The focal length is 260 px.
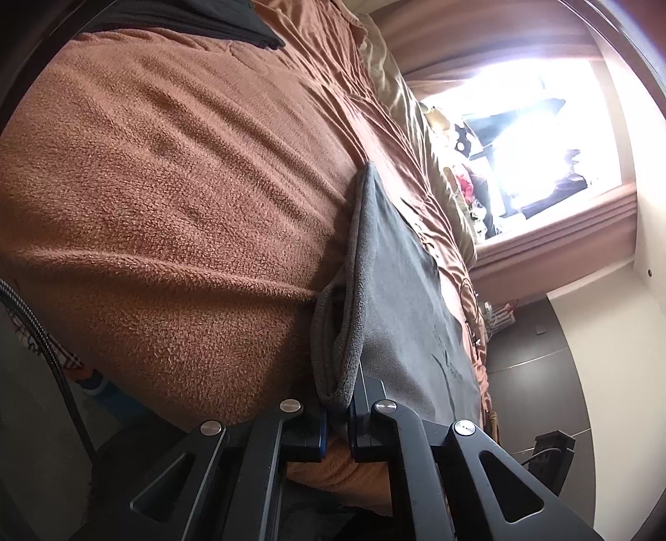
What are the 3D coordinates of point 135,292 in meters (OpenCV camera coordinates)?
(-0.062, 0.002, 0.062)

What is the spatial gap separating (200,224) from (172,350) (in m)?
0.052

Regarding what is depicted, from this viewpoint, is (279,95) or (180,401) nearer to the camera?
(180,401)

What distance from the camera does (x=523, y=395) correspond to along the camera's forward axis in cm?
135.6

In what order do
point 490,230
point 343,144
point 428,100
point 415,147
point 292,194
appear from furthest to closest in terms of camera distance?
point 490,230 → point 428,100 → point 415,147 → point 343,144 → point 292,194

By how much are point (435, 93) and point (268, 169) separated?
5.439ft

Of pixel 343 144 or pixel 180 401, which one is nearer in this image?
pixel 180 401

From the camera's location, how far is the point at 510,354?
1.663 meters

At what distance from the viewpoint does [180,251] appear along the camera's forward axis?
8.1 centimetres

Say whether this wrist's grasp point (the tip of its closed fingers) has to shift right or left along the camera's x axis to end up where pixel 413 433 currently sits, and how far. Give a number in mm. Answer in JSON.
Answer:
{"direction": "right", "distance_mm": 22}

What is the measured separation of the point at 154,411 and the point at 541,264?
2325 millimetres

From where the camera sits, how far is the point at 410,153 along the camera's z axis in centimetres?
80.4

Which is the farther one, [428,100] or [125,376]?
[428,100]

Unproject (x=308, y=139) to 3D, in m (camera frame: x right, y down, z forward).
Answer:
(-0.025, -0.147, 0.221)

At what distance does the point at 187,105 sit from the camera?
9.4 centimetres

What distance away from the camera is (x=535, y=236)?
4.769 feet

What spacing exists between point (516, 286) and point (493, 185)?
1095 mm

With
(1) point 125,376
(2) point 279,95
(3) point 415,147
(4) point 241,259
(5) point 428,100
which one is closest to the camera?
(1) point 125,376

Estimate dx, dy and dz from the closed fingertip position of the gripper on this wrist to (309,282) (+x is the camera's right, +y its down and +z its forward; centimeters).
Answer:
(-1.4, -3.8, 1.4)

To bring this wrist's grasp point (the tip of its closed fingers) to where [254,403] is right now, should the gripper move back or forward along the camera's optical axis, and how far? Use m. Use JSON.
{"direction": "back", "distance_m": 0.041}

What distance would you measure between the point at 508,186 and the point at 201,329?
9.236ft

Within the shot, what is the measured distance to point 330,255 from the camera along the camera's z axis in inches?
6.88

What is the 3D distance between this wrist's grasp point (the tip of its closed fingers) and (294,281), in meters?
0.043

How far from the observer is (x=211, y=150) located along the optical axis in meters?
0.107

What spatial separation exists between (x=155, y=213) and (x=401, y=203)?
53.2 centimetres

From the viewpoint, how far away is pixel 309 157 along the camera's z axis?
210 millimetres

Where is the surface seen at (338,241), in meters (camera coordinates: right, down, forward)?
(0.003, -0.034, 0.190)
